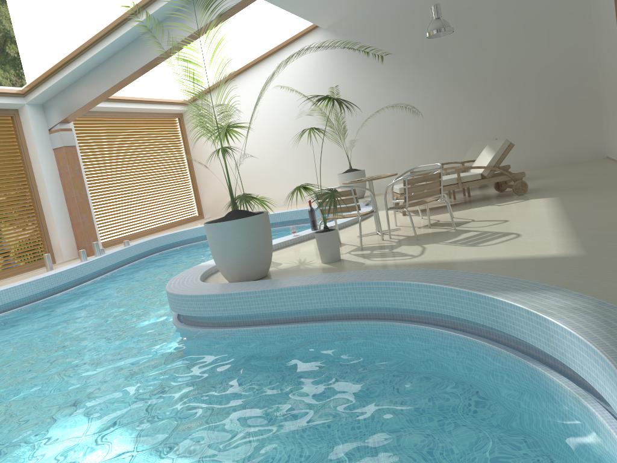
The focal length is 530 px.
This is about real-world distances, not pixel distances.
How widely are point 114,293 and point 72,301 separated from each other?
1.96ft

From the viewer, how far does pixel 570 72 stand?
11.3 metres

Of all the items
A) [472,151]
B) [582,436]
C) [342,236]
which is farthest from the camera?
[472,151]

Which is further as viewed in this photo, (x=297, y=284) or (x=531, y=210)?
(x=531, y=210)

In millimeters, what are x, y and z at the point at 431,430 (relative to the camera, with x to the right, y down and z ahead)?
(568, 923, 2476)

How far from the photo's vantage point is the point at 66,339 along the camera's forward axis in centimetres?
544

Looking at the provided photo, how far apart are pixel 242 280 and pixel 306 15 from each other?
8212 mm

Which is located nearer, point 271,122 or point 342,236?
point 342,236

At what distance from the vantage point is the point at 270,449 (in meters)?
2.57

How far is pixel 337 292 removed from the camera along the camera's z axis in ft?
14.0

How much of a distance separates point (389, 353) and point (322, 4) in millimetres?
9694

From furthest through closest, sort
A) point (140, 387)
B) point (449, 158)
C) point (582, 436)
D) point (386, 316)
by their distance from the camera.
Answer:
point (449, 158) → point (386, 316) → point (140, 387) → point (582, 436)

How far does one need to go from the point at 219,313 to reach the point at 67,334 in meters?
2.01

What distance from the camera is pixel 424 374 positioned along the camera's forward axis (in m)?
3.08

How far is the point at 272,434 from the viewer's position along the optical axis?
2.71 meters

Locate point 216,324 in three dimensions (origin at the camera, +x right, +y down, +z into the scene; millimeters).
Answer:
(-839, 850, 4879)

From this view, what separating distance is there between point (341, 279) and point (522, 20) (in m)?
9.67

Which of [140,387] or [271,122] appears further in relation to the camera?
[271,122]

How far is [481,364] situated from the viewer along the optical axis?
308 cm

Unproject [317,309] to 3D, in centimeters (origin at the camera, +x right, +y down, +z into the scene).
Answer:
(8, 65, 448)

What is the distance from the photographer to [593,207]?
19.4ft

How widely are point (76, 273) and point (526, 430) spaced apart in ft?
26.1

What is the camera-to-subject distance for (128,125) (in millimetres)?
13153
